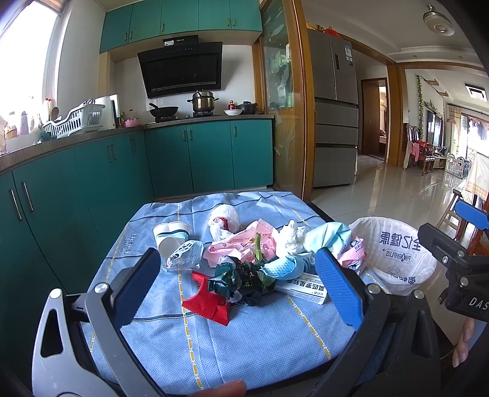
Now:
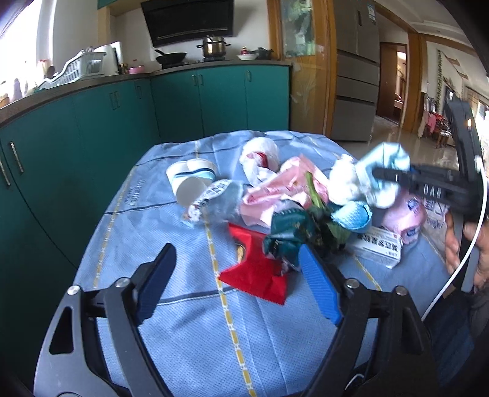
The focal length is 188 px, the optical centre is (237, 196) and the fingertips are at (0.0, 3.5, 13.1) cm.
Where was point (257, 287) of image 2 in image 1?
[207, 312]
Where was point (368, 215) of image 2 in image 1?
[293, 267]
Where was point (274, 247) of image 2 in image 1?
[213, 286]
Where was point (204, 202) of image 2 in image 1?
[175, 256]
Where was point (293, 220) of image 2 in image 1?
[224, 270]
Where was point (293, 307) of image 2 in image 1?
[232, 328]
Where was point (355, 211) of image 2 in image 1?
[283, 264]
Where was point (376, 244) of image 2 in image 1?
[304, 286]
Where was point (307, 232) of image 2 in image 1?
[231, 278]
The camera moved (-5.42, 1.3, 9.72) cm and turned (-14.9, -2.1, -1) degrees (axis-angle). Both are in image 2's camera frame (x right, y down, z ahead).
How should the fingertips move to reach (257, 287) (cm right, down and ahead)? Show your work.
In image 1: (207, 312)
Lens distortion: too large to triangulate
Estimated depth ≈ 15.9 cm
Right of the camera ≈ 1.9 cm
Down from the camera ≈ 8.4 cm
From the fingertips = (right, down, depth) - fingertips = (1.9, 8.4, 15.9) - (0.0, 3.5, 13.1) = (1.9, 4.9, 2.8) cm
Is that point where the fingertips would close? no
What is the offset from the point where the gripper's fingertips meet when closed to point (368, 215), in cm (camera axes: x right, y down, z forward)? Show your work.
In image 1: (293, 267)
Lens distortion: too large to triangulate
Estimated depth ≈ 16.1 cm
Right of the camera ≈ 13.7 cm
Down from the camera ≈ 2.0 cm
From the fingertips = (right, down, depth) - fingertips = (13.7, 2.0, 16.1) - (0.0, 3.5, 13.1) = (13.7, -1.5, 3.0) cm
Is that point where the fingertips would close? no
